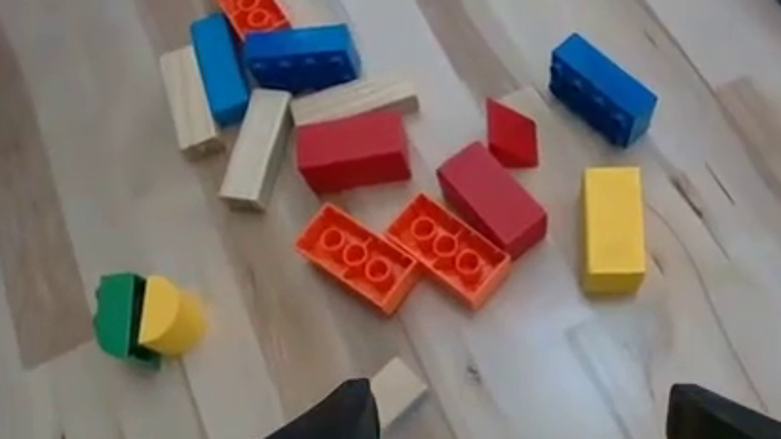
I'm trying to tell which is farther from the camera, the yellow block @ 616,251 or the plain tan wooden block @ 247,183.
a. the yellow block
b. the plain tan wooden block
b.
What's the grasp width for the red block @ 489,200?
a. 2.2 inches
b. 1.3 inches
c. 3.6 inches
d. 6.1 inches
b.
length the yellow block @ 616,251 please
a. 1.2 inches
b. 11.8 inches
c. 5.6 inches
d. 2.6 inches
d.
Let's figure out how wide the plain tan wooden block @ 247,183 is.
a. 0.6 inches
b. 0.3 inches
c. 1.1 inches
c.
Let me know the length of the red block @ 489,200.
a. 9.3 inches
b. 2.6 inches
c. 6.1 inches
d. 3.9 inches
b.
Any idea how wide the yellow block @ 616,251 is?
a. 2.0 inches
b. 3.4 inches
c. 1.2 inches
d. 0.7 inches
c.
Find the distance between the red block @ 489,200 and the camera.
a. 24.7 inches
b. 13.1 inches
c. 46.5 inches
b.
